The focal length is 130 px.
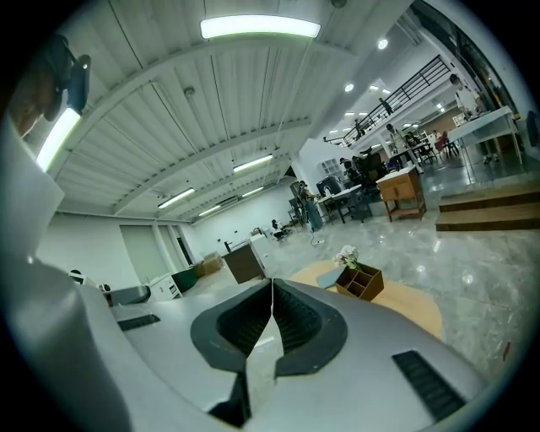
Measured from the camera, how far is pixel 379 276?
440 millimetres

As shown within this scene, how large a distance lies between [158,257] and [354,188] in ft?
20.349

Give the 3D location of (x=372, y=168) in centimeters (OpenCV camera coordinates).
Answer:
(240.0, -113.4, 247.3)

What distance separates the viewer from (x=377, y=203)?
2.237 metres

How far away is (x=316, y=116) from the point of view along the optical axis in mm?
2506

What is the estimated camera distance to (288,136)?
333.2cm

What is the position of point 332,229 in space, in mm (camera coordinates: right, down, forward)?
(1546, 367, 3050)

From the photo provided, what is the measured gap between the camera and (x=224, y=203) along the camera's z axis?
497.5 cm

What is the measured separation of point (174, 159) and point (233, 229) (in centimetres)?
339.5

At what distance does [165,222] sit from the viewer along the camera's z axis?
4296 mm

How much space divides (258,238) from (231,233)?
1885mm

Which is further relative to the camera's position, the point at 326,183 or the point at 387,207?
the point at 326,183

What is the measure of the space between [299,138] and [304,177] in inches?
53.18

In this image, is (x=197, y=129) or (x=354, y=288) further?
(x=197, y=129)

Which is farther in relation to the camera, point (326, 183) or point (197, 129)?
point (326, 183)

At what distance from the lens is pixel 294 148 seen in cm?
398.9

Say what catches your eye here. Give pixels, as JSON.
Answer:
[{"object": "table", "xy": [409, 311]}]

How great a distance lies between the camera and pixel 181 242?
4.815 meters
